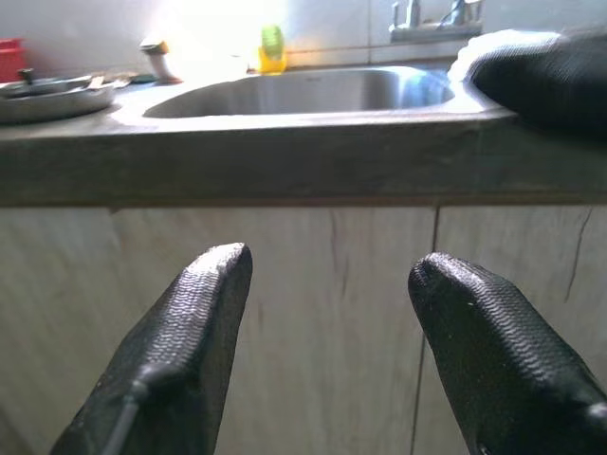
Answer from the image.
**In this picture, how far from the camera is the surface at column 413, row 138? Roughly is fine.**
35 centimetres.

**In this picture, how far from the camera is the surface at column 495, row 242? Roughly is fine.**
41 centimetres.

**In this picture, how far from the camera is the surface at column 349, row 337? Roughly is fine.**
52 centimetres.

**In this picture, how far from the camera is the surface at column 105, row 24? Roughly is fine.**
90 centimetres.

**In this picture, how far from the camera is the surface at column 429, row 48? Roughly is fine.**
82 centimetres.

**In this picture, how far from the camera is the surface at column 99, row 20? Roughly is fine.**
89 centimetres.

